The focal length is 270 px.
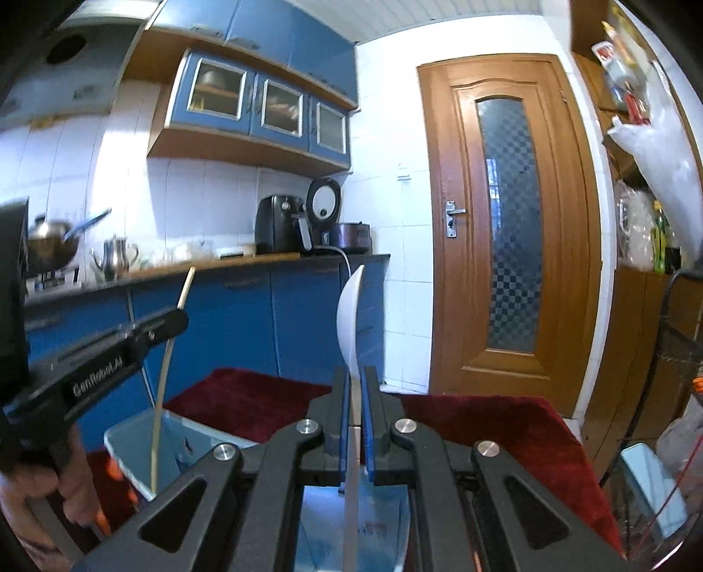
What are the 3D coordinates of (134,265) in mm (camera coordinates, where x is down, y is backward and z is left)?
(-156, -798, 856)

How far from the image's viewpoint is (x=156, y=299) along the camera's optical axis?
1.820 feet

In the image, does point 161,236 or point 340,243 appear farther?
point 340,243

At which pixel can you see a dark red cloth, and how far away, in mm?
[492, 423], 285 mm

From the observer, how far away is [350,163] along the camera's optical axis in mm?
1468

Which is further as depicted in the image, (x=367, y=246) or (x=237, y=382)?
(x=367, y=246)

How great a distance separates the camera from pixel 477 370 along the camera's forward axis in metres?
1.25

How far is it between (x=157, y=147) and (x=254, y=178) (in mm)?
604

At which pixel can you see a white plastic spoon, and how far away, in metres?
(350, 317), 0.116 metres

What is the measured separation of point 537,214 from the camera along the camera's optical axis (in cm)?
96.8

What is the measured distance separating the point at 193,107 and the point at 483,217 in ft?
4.36

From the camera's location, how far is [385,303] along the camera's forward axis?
152.8cm

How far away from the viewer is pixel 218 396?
371 millimetres

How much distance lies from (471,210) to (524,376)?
85.5cm

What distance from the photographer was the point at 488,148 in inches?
40.12

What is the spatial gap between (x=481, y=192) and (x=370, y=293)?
2.507 feet

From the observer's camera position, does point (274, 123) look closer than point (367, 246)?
Yes

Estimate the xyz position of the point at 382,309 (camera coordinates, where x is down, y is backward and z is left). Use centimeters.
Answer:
(2.0, -150.8, -16.7)

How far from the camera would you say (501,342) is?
117.5 centimetres
